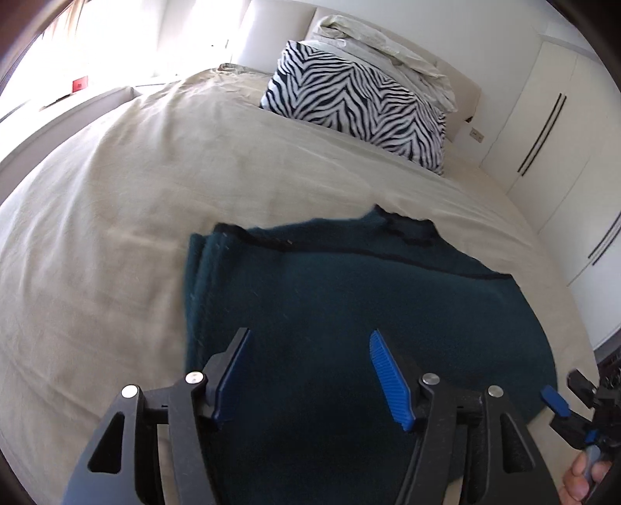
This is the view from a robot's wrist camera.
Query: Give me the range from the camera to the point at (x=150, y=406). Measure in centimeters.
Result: From where the picture was taken, the point at (x=150, y=406) is about 5.7 centimeters away.
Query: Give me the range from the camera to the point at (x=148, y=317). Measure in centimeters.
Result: From where the picture was taken, the point at (x=148, y=317) is about 13.9 centimeters away.
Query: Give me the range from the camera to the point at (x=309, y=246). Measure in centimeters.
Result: From where the picture was taken, the point at (x=309, y=246) is about 22.7 centimeters away.
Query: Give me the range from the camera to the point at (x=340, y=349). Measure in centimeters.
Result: From where the picture was taken, the point at (x=340, y=349) is about 16.9 centimeters away.
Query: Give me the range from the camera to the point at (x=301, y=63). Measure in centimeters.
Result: From where the picture was taken, the point at (x=301, y=63) is about 48.2 centimeters away.
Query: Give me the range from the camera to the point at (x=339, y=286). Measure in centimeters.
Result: From where the picture was taken, the point at (x=339, y=286) is about 20.3 centimeters away.
